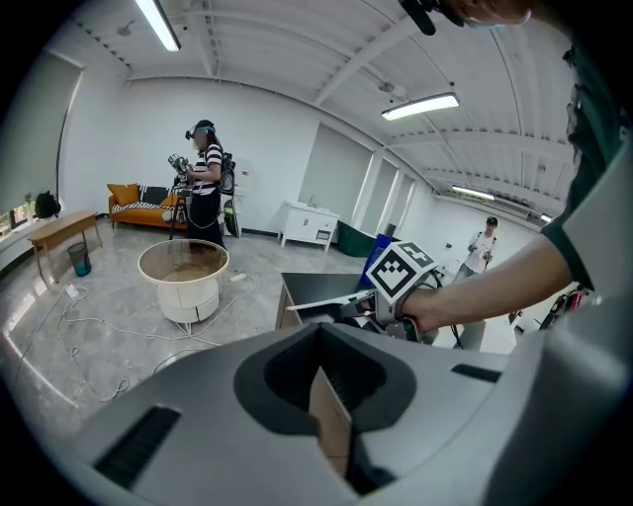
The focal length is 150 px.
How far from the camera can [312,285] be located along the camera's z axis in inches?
16.30

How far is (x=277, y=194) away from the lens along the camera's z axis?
2.67 meters

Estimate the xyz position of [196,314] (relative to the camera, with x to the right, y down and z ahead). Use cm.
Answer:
(-78.6, 40.6, 77.4)

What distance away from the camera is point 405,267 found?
18.7 centimetres

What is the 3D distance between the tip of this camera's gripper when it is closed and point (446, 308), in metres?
0.19

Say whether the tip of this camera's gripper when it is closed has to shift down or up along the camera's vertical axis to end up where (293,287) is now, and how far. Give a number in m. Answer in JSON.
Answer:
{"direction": "down", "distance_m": 0.037}

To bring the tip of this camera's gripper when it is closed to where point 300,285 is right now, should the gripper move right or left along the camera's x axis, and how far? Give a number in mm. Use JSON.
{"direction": "left", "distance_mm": 55}

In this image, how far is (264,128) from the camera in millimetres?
2070

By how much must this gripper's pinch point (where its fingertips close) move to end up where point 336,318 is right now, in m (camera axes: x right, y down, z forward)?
(0.034, 0.090, 0.197)

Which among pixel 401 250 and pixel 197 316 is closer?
pixel 401 250

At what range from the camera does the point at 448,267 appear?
3.72 meters

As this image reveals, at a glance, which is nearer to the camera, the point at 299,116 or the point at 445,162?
the point at 299,116

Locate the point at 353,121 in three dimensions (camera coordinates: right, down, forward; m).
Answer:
(0.713, -2.601, 2.341)

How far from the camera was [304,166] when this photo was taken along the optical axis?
2640 mm

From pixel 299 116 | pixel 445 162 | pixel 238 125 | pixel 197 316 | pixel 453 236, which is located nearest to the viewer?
pixel 197 316

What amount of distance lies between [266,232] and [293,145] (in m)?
1.75

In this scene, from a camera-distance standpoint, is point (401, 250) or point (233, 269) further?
point (233, 269)

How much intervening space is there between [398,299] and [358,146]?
3765mm

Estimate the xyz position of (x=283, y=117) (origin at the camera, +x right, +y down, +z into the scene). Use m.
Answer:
(-0.605, -2.418, 2.084)

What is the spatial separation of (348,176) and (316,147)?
97.8 cm

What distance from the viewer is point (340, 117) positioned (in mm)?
2237

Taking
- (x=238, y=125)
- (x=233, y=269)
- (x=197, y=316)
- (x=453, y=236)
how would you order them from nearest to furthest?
(x=197, y=316) < (x=233, y=269) < (x=238, y=125) < (x=453, y=236)

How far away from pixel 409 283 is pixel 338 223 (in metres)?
3.10

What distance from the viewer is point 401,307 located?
0.652 feet

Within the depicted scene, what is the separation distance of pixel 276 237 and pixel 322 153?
1.97 m

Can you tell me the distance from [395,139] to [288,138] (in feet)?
7.56

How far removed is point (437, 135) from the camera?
178.7 centimetres
